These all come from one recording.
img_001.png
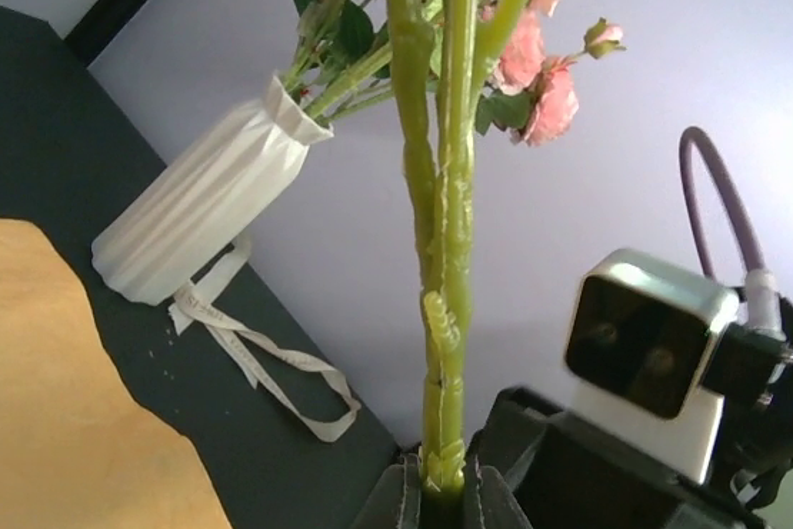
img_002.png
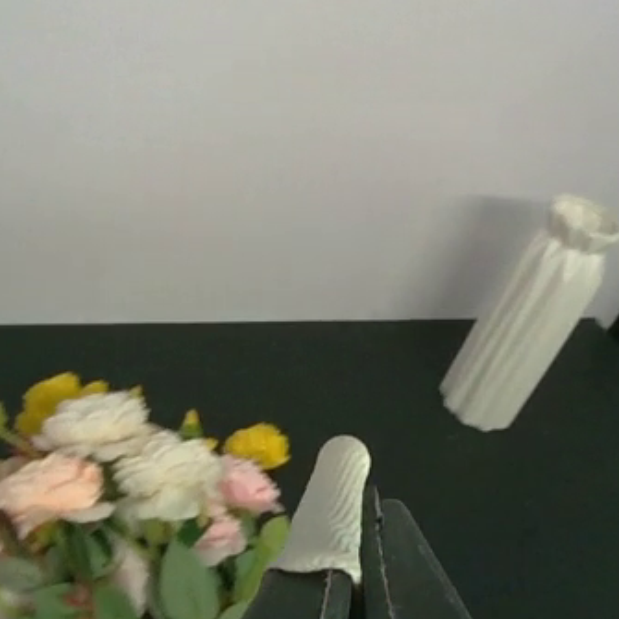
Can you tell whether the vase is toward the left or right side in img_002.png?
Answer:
right
